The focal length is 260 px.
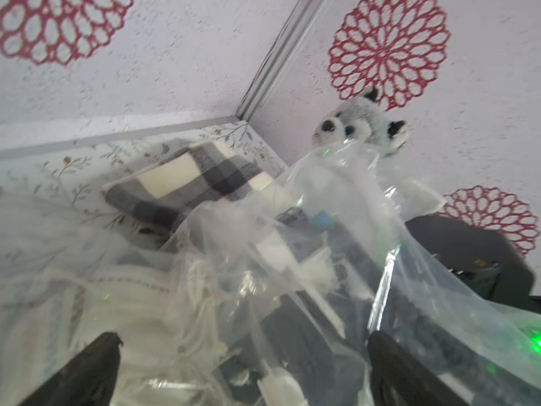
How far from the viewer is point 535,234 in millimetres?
499

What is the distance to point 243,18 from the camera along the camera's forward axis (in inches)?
17.12

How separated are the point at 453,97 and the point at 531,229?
26.0 centimetres

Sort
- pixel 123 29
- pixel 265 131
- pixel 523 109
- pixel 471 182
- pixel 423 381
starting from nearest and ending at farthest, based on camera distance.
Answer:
pixel 423 381 < pixel 123 29 < pixel 523 109 < pixel 471 182 < pixel 265 131

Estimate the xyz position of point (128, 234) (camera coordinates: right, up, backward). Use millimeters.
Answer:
(-159, -33, -281)

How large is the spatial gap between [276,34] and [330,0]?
0.12m

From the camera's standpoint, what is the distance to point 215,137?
0.52 m

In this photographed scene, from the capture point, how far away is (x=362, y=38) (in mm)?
527

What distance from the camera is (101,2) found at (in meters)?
0.26

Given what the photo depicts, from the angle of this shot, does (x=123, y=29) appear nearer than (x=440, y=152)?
Yes

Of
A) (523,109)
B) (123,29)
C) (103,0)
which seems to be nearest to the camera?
(103,0)

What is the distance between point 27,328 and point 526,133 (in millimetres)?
695

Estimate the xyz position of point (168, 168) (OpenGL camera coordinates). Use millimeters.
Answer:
(-130, 41, -320)

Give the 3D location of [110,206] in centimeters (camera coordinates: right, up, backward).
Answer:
(-18.7, -0.4, -29.1)

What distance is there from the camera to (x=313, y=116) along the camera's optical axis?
61.9 centimetres

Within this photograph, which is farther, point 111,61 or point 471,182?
point 471,182

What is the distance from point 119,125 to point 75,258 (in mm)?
217

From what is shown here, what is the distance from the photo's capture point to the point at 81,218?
264 millimetres

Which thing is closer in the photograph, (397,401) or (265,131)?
(397,401)

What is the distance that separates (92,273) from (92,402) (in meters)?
0.20

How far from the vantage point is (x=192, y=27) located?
14.50 inches

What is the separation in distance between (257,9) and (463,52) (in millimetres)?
359

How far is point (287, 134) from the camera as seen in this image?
0.66 metres
